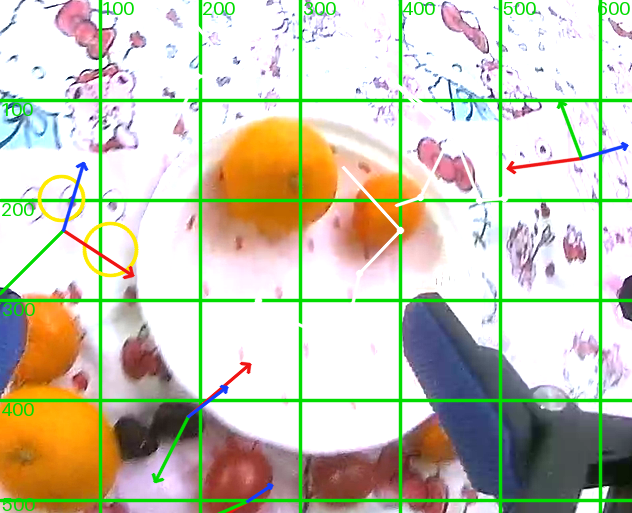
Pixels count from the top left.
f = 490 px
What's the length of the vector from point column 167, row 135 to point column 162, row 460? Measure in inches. Roughly 7.2 in.
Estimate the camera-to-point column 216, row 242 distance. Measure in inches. Roughly 10.7 in.
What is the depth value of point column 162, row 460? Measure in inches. Roughly 8.7 in.
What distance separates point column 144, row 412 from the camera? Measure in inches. Roughly 8.9 in.
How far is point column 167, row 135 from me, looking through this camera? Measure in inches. Roughly 10.7 in.
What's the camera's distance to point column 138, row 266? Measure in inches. Roughly 8.9 in.
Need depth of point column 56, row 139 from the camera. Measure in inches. Roughly 9.4 in.
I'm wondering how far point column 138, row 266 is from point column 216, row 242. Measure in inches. Roughly 2.1 in.
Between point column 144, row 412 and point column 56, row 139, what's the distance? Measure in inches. Roughly 6.2 in.
